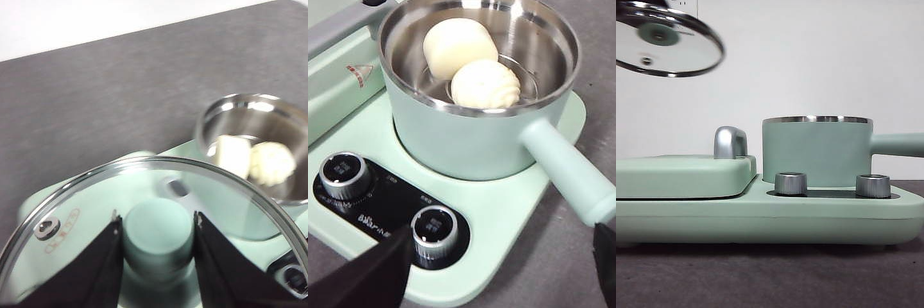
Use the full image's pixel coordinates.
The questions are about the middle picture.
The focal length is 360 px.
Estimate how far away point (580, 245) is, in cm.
33.7
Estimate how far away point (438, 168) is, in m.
0.30
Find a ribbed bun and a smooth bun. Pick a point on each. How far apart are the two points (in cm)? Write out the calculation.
Ribbed bun: pixel (485, 84), depth ≈ 28.1 cm
Smooth bun: pixel (458, 44), depth ≈ 30.3 cm
Gap across the image ≈ 4.3 cm
Depth gap = 30.3 − 28.1 = 2.2 cm
Total distance = √(gap across the image² + depth gap²) = √(4.3² + 2.2²) = 4.8 cm
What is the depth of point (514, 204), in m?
0.29
